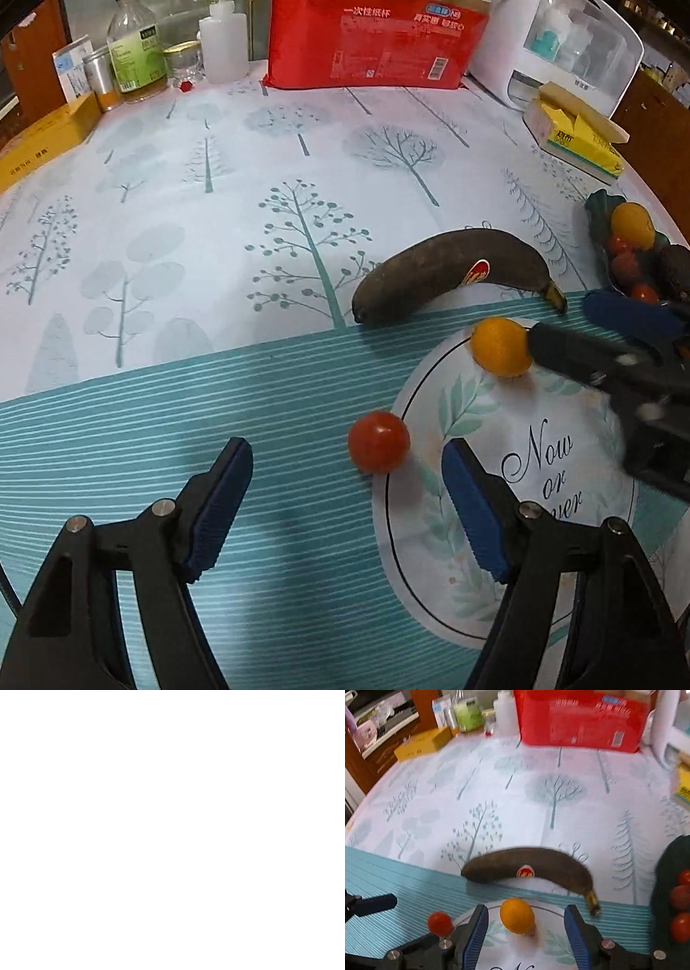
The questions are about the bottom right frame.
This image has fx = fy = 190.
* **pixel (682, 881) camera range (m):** 0.14
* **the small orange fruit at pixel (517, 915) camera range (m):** 0.15
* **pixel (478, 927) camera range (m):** 0.09
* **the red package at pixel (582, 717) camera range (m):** 0.30
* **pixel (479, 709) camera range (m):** 0.44
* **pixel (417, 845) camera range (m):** 0.25
